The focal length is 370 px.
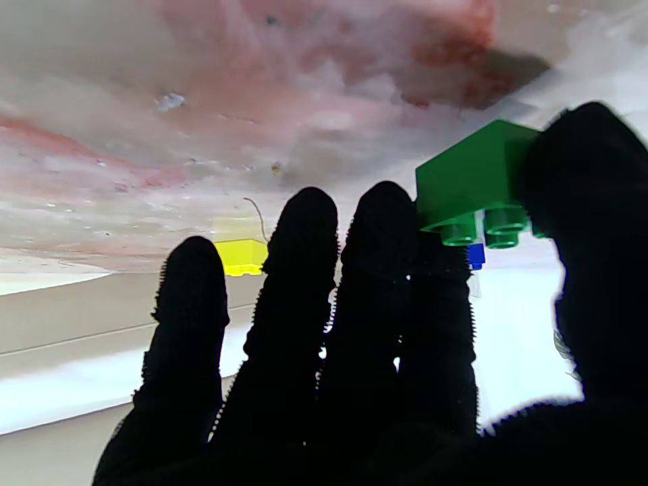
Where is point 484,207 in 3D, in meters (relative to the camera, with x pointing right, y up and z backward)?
(0.038, 0.008, -0.085)

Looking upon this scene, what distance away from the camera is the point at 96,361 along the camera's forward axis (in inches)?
15.72

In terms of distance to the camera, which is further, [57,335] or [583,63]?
[57,335]

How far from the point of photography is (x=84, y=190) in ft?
0.483

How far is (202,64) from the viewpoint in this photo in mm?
75

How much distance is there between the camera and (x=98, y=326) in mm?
411

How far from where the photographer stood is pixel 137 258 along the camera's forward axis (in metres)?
0.325

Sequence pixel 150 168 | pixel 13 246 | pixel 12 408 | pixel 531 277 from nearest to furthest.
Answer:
pixel 150 168 → pixel 13 246 → pixel 12 408 → pixel 531 277

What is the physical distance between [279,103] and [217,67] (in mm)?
18

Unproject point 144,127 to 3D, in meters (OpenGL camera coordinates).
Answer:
(-0.048, 0.031, -0.100)

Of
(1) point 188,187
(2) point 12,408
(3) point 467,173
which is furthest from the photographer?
(2) point 12,408

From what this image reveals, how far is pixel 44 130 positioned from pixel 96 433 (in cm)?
40.4

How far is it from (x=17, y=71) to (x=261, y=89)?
0.159 feet

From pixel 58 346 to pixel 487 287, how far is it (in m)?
0.653

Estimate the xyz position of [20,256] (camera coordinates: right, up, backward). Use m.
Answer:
(-0.229, -0.010, -0.286)

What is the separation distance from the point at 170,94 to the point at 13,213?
142 mm

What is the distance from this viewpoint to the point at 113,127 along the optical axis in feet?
0.324

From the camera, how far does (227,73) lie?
79mm

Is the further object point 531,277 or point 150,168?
point 531,277

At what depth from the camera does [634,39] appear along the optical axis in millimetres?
70

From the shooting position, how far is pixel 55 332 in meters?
0.395

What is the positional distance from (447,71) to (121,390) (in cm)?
45.0
